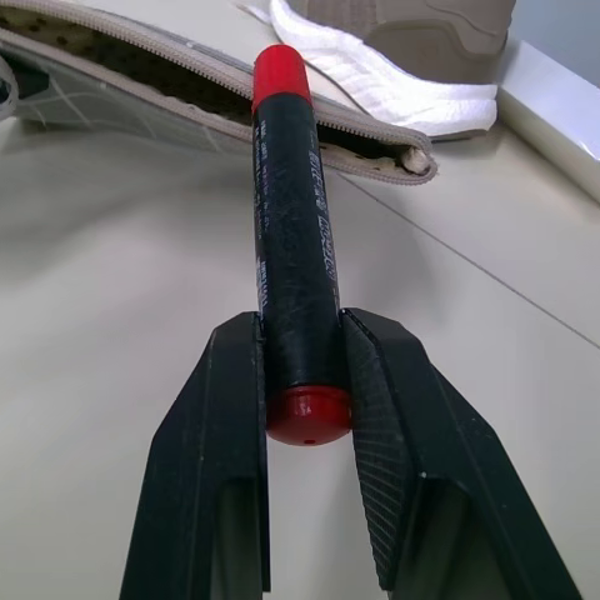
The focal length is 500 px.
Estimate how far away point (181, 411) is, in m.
0.068
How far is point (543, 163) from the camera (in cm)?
37.7
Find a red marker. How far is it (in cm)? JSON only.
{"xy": [294, 269], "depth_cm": 10.2}
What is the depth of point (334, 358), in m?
0.091
